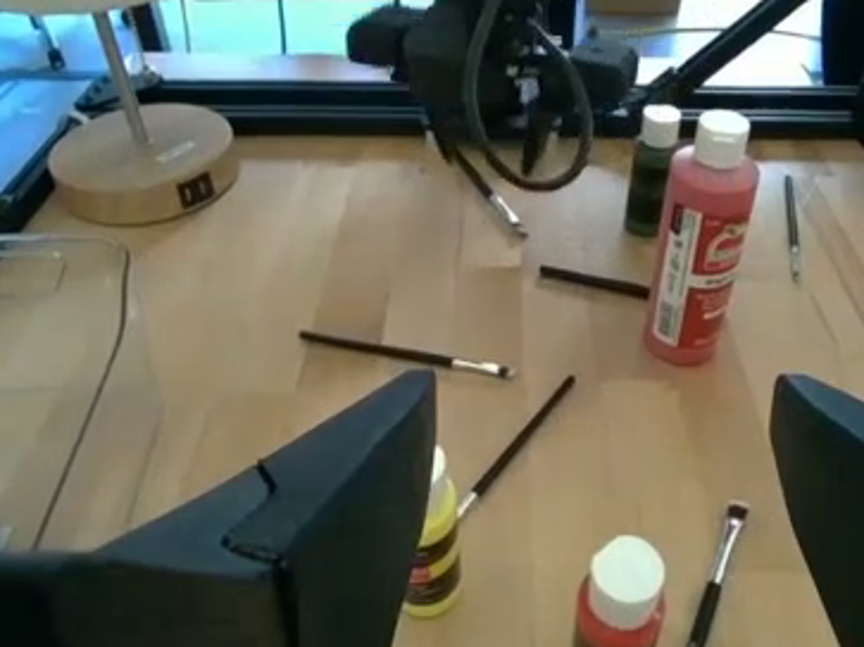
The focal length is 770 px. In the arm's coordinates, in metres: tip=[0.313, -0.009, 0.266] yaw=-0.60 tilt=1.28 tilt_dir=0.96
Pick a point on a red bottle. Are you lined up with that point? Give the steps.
Red bottle: at (708, 248)
Where the gripper would land if it went straight down: below the picture
Gap right in the picture ≈ 0.096 m
Gap up in the picture ≈ 0.281 m
Picture right, in the arm's axes = (cos(yaw), sin(yaw)) = (cos(-0.60), sin(-0.60)) = (0.825, -0.565)
Picture up, in the arm's axes = (-sin(yaw), cos(yaw)) = (0.565, 0.825)
Move = gap right × picture right + gap up × picture up = 0.096 × (0.825, -0.565) + 0.281 × (0.565, 0.825) = (0.238, 0.178) m
New position = tip + move = (0.313, -0.009) + (0.238, 0.178) = (0.551, 0.169) m
Distance to move = √(0.238² + 0.178²) = 0.297 m
Lined up (within 0.02 m)? 0.297 ≥ 0.02, so no
